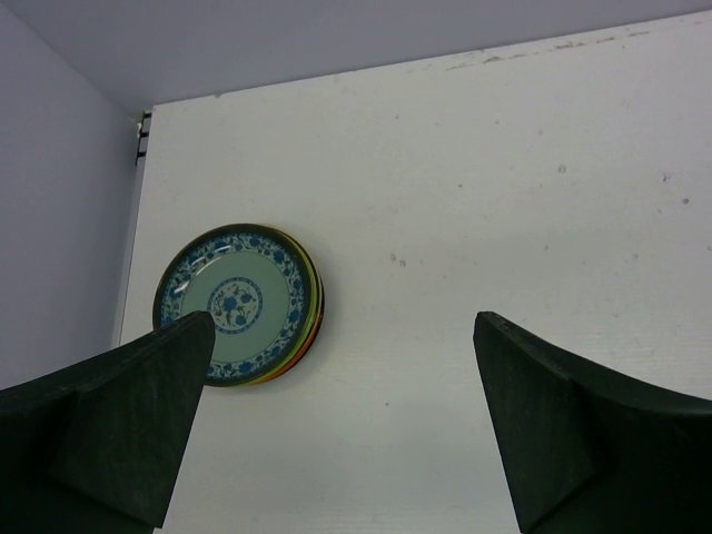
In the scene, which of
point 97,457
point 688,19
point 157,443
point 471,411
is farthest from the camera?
point 688,19

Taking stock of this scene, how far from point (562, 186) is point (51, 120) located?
523 mm

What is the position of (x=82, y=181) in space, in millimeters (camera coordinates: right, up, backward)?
(-311, 102, -484)

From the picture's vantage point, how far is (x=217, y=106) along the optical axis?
0.526 m

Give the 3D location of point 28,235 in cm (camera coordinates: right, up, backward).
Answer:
(-32.0, 3.6, -41.5)

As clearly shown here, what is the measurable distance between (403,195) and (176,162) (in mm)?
277

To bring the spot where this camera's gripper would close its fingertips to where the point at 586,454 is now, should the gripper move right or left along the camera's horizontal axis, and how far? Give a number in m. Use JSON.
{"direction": "right", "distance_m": 0.046}

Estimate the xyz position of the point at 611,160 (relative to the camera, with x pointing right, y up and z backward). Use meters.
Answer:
(0.239, 0.106, -0.407)

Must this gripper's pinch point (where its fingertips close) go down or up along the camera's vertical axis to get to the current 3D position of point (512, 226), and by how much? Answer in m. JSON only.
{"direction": "up", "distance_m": 0.060}

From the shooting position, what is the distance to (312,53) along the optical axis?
478 mm

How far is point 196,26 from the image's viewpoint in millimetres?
443

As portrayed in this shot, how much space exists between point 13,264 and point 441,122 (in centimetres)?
43.8

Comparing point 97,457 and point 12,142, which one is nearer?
point 97,457

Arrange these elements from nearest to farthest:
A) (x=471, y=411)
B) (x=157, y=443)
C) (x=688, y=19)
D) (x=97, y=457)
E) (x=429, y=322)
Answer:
(x=97, y=457) → (x=157, y=443) → (x=471, y=411) → (x=429, y=322) → (x=688, y=19)

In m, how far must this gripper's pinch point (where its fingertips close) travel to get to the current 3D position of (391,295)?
0.266

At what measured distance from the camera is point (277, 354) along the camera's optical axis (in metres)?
0.373

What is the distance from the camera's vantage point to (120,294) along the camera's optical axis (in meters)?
0.494

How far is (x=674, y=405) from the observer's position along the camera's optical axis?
66 mm

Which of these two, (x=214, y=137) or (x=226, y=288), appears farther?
(x=214, y=137)

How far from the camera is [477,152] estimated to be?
43.8 centimetres

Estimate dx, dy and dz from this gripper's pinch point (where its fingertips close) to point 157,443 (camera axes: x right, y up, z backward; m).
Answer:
(-0.045, -0.027, 0.040)

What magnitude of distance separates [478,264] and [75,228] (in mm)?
427

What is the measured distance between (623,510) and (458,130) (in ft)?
1.402

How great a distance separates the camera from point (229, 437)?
0.404 m

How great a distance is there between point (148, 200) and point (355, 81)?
0.277 meters

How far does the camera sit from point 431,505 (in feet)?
1.161

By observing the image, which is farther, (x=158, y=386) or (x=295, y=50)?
(x=295, y=50)
